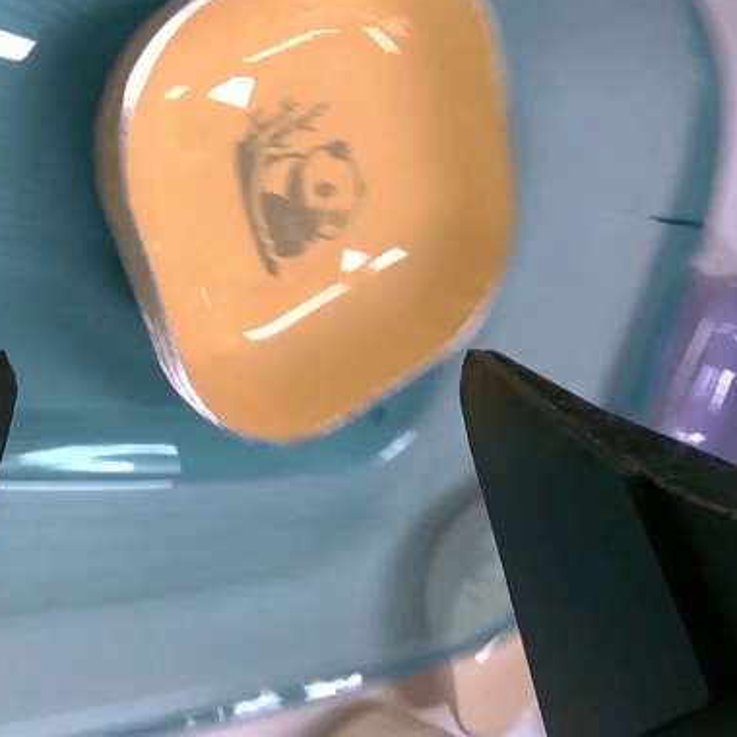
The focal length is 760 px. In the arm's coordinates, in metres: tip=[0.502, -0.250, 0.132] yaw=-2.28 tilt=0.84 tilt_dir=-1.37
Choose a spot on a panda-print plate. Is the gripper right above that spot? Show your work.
Panda-print plate: pixel (307, 175)
Spot straight below the gripper: (45, 261)
Gap right in the picture ≈ 0.089 m
Gap up in the picture ≈ 0.022 m
Picture right, in the arm's axes = (cos(yaw), sin(yaw)) = (cos(-2.28), sin(-2.28)) = (-0.651, -0.759)
Picture up, in the arm's axes = (-sin(yaw), cos(yaw)) = (0.759, -0.651)
Move = gap right * picture right + gap up * picture up = 0.089 * (-0.651, -0.759) + 0.022 * (0.759, -0.651) = (-0.041, -0.082) m
Goal = tip + move = (0.502, -0.250) + (-0.041, -0.082) = (0.461, -0.332) m
Distance to move = sqrt((-0.041)^2 + (-0.082)^2) = 0.092 m
Lined up (within 0.02 m)? 0.092 >= 0.02, so no
